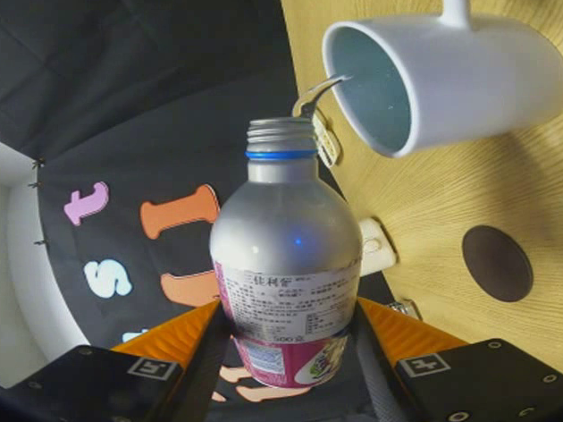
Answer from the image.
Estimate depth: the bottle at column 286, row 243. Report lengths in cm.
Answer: Approximately 9.5 cm.
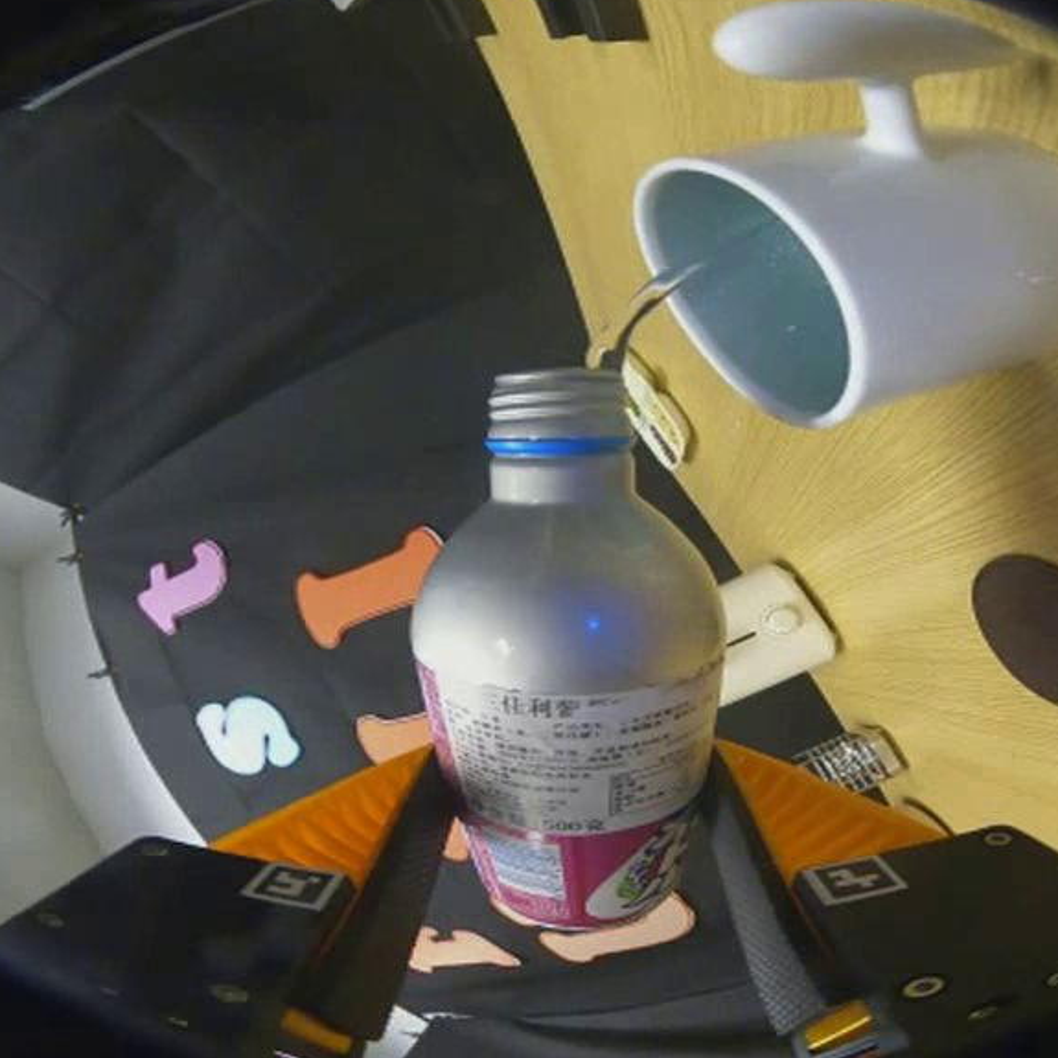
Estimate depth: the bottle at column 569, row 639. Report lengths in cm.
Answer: Approximately 9.5 cm.
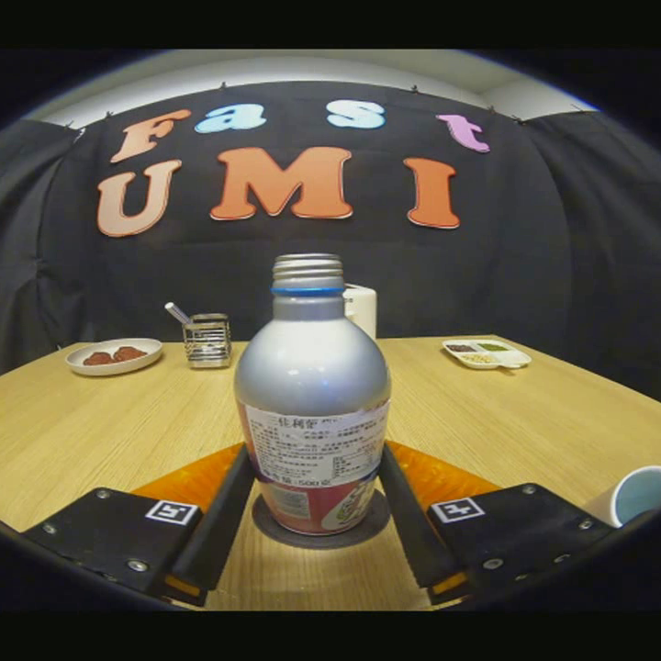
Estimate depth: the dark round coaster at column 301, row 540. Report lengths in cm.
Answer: Approximately 13.7 cm.
